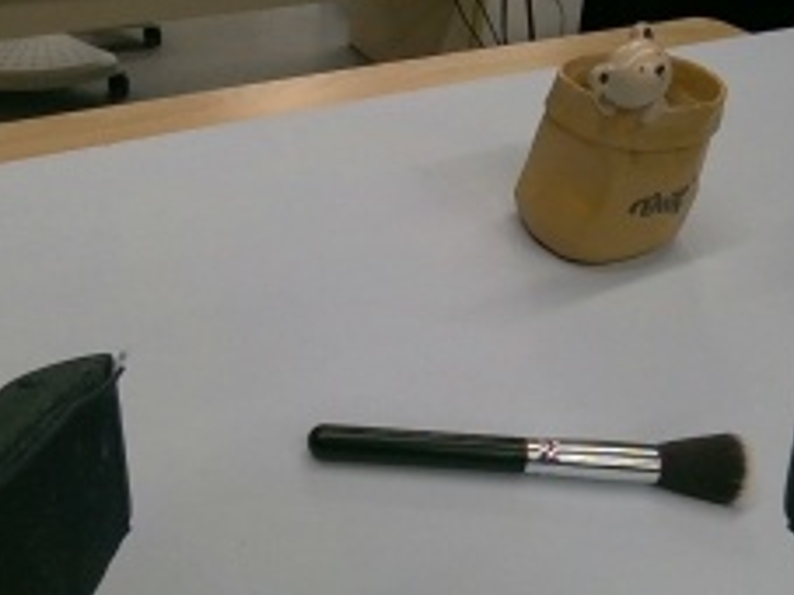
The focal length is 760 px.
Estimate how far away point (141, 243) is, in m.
0.35
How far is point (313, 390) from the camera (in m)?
0.29
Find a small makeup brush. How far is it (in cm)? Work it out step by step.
Pixel: (694, 467)
Opposite edges: (315, 457), (746, 469)
Size in pixels = √((746 − 315)² + (469 − 457)²) = 431 px
Real size ≈ 14.4 cm
Distance = focal length × real size ÷ size in pixels = 760 × 14.4 ÷ 431 = 25.4 cm
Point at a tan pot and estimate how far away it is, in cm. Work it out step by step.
Pixel: (606, 183)
Opposite edges: (539, 130), (698, 183)
Size in pixels = √((698 − 539)² + (183 − 130)²) = 168 px
Real size ≈ 7.7 cm
Distance = focal length × real size ÷ size in pixels = 760 × 7.7 ÷ 168 = 34.8 cm
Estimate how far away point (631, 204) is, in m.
0.34
